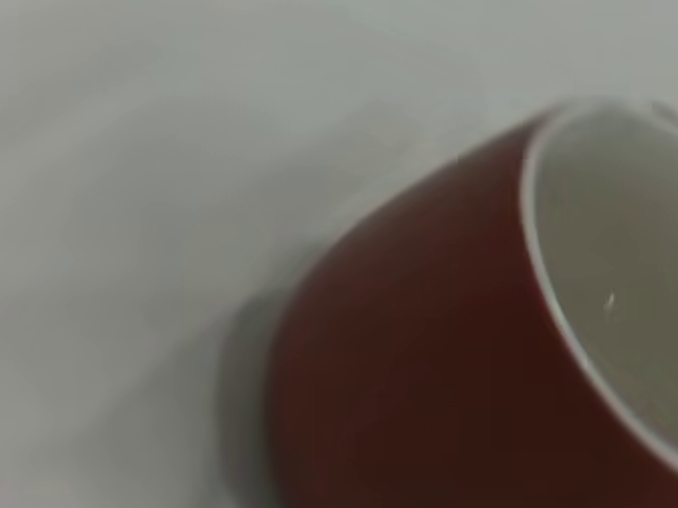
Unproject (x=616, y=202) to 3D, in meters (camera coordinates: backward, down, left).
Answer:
(-0.244, -0.010, -0.056)

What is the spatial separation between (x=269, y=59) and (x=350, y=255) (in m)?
0.086

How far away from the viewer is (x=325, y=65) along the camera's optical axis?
1.069 ft

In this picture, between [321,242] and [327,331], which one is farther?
[321,242]

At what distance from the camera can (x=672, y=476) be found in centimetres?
20.0

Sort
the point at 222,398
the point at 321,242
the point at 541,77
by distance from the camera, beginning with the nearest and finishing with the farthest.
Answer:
the point at 222,398
the point at 321,242
the point at 541,77

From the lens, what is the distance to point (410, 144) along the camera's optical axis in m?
0.330

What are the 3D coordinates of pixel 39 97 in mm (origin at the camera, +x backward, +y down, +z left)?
(-272, -34, 63)

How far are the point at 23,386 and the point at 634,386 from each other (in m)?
0.121

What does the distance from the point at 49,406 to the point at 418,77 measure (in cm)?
15.0

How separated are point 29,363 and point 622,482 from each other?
4.46 inches

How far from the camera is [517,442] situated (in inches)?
8.12

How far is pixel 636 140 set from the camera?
0.238 m

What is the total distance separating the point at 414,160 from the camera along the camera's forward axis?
0.329m

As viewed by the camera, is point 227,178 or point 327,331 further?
point 227,178

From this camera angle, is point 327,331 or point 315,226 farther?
point 315,226

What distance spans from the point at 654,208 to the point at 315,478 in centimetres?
8.6

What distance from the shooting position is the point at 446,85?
35.1 centimetres

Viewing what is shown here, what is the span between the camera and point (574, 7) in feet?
1.338

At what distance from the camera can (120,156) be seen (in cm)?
27.6

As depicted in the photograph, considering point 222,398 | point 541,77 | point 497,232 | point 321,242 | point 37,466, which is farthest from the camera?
point 541,77

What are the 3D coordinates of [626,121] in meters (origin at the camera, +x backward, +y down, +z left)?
(-0.235, -0.026, -0.056)

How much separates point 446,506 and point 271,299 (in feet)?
0.253
